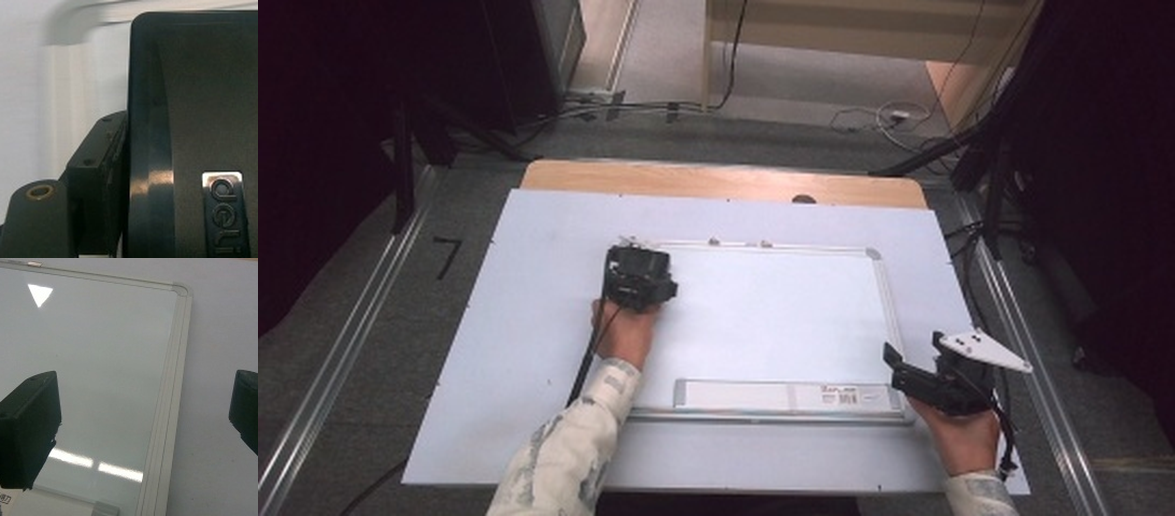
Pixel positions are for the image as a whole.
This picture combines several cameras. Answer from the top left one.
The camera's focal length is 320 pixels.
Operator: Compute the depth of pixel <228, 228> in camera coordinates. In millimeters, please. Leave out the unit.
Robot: 71
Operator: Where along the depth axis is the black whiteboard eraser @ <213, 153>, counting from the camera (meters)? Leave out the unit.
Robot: 0.079
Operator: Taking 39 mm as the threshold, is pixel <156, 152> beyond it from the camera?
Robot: Yep.
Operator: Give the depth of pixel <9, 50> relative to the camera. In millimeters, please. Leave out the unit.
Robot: 153
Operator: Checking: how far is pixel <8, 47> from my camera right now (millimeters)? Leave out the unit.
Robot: 154
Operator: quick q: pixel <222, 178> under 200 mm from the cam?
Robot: Yep.
